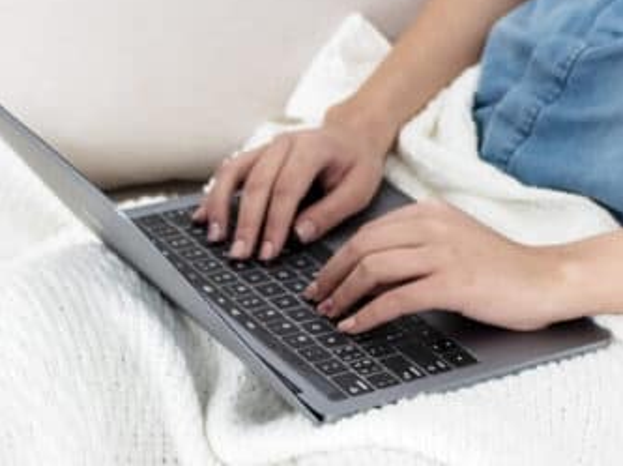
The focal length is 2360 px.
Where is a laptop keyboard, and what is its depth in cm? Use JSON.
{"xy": [298, 319], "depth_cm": 122.5}
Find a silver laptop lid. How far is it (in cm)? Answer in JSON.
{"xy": [103, 218], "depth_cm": 114.7}
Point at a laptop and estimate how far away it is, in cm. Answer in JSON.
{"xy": [274, 291], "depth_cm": 126.0}
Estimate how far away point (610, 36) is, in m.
1.39
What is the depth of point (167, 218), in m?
1.34
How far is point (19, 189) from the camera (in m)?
1.44
